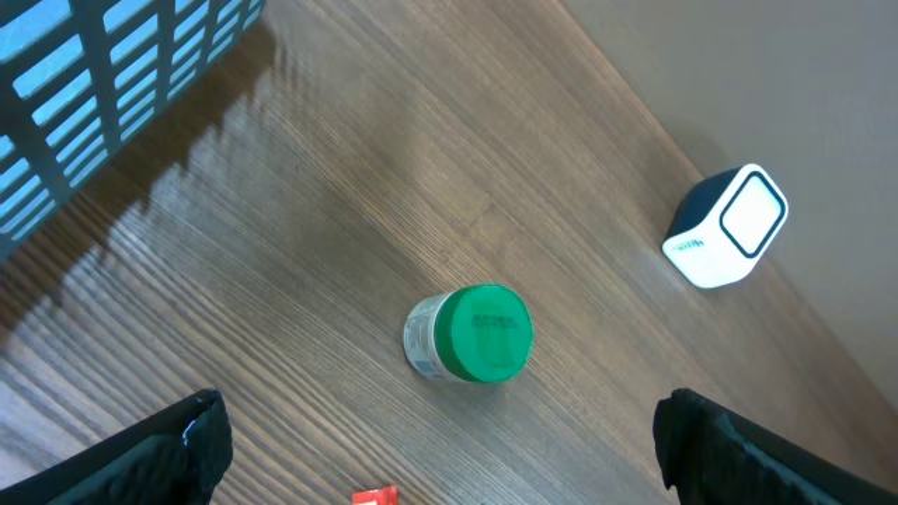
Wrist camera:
How far must the end effector move forward until its tips are level with the green-capped jar?
=> It's 17.4 centimetres.
Give me the side offset to the green-capped jar, measured from the fingertips.
=> My estimate is 1.3 centimetres right.
